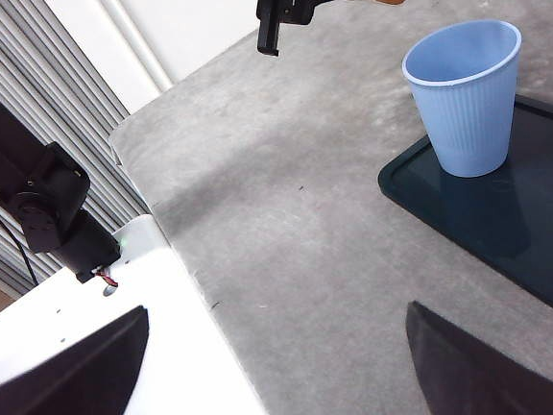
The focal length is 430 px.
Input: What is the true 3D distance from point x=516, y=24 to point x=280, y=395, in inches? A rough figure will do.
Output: About 19 in
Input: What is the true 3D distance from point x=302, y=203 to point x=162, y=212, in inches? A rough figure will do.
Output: About 8 in
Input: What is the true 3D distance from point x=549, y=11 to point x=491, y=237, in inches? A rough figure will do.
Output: About 13 in
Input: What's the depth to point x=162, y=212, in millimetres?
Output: About 542 mm
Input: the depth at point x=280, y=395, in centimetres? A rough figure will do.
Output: About 31 cm
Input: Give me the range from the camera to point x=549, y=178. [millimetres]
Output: About 339 mm
